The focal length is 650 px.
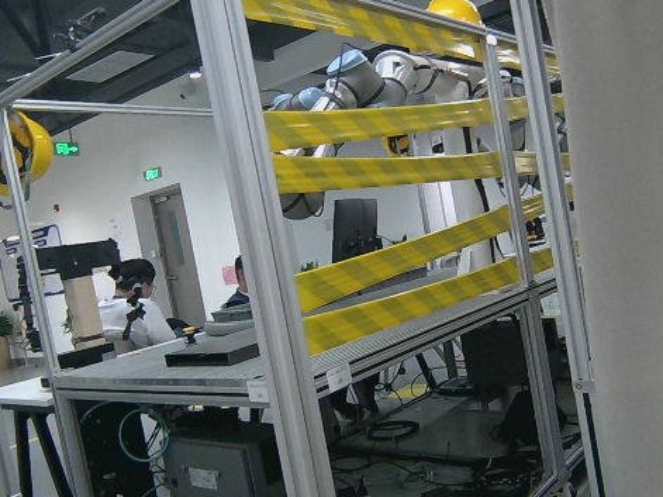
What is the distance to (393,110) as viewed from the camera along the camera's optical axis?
6.037 ft

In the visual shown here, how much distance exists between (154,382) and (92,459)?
0.703 m

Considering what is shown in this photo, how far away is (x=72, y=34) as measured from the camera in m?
1.831

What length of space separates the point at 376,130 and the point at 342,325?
547 mm

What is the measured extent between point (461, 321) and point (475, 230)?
33.5 cm

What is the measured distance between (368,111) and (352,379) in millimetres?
707

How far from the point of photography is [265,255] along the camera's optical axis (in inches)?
21.00

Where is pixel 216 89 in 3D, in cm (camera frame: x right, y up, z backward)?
(-9.1, 12.6, -53.0)

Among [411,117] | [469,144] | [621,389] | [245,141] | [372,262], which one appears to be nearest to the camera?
[245,141]

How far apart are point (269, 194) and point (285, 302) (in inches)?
3.50

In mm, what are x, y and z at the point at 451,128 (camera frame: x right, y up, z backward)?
(383, 383, -2089)

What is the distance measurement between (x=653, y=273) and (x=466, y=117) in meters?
1.325

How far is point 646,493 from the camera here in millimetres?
912

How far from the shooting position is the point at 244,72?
53.4 centimetres

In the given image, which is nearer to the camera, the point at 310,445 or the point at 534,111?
the point at 310,445

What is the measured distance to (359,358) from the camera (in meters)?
1.556

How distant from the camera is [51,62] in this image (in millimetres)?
1904

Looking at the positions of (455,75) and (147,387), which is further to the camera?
(455,75)

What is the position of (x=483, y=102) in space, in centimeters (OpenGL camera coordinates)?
(52.5, 50.5, -224.8)

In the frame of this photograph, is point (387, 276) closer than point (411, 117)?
Yes

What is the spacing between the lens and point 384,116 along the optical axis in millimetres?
1809

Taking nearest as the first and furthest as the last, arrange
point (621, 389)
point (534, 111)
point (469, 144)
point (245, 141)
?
point (245, 141), point (621, 389), point (534, 111), point (469, 144)

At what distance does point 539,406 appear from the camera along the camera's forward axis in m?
2.278
